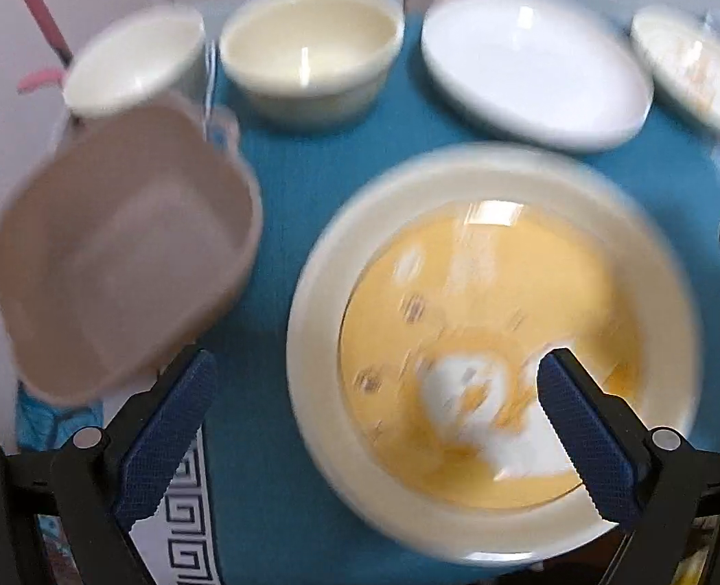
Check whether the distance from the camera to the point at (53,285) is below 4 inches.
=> no
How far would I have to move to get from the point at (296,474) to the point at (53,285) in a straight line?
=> 7.1 inches
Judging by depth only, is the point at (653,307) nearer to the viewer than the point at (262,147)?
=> yes
